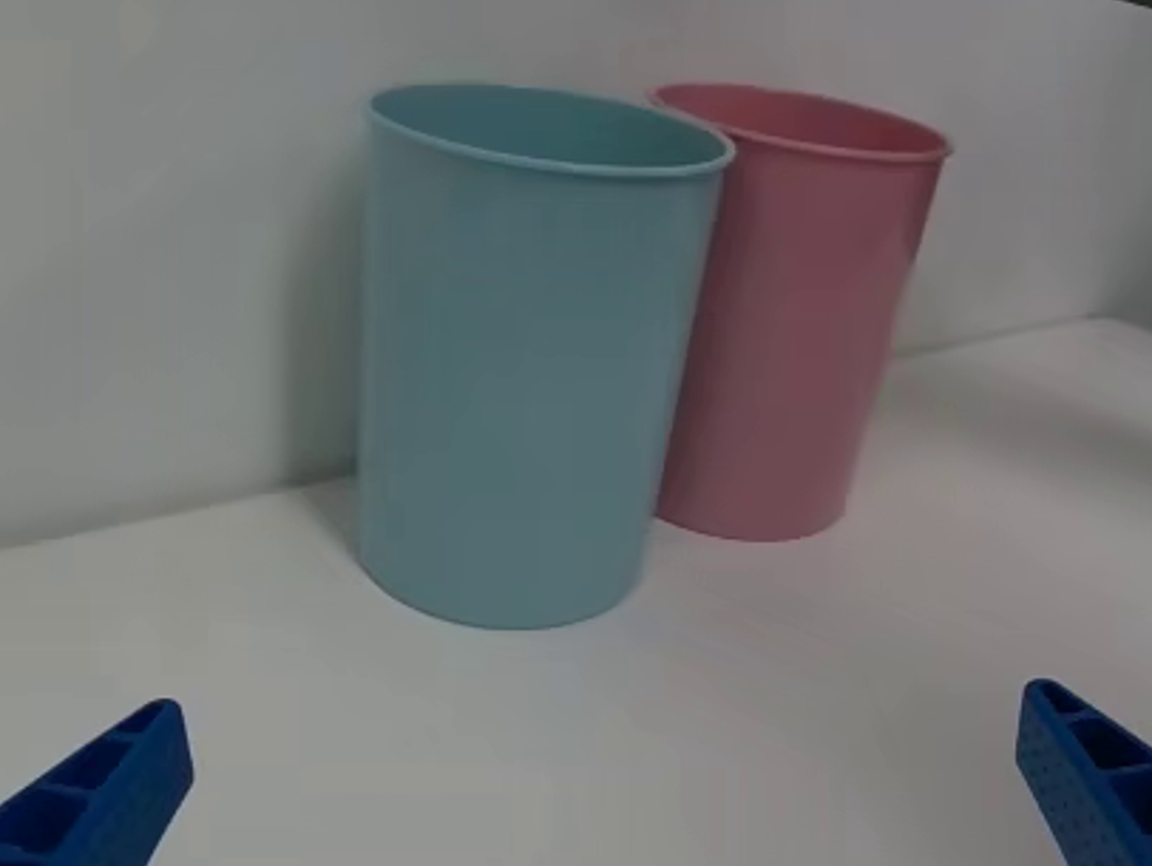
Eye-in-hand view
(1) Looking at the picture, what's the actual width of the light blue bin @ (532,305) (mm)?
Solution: Roughly 138 mm.
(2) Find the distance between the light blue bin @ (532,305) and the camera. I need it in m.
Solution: Roughly 0.437 m.
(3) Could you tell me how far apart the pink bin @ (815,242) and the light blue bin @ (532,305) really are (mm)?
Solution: Roughly 166 mm.
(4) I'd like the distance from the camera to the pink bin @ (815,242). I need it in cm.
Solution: Roughly 53.4 cm.
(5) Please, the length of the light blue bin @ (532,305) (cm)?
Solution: Roughly 26.4 cm.
